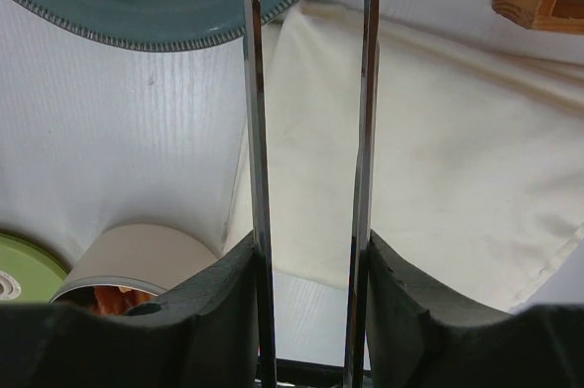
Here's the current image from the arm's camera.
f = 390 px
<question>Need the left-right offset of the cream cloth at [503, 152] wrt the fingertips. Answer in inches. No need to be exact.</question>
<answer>From here, 4 inches right.</answer>
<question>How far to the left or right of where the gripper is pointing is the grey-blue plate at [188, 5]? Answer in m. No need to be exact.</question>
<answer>0.06 metres left to line up with the grey-blue plate at [188, 5].</answer>
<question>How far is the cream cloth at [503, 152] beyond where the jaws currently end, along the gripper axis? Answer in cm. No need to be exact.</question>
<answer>Roughly 8 centimetres.</answer>
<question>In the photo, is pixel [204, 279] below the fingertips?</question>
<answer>Yes.</answer>
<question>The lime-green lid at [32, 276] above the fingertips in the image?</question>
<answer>No.</answer>
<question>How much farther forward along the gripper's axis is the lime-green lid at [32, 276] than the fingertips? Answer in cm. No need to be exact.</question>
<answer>Approx. 6 centimetres.</answer>
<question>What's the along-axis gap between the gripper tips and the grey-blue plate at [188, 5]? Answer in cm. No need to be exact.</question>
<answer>About 11 centimetres along the axis.</answer>
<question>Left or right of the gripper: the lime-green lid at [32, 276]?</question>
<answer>Left.</answer>
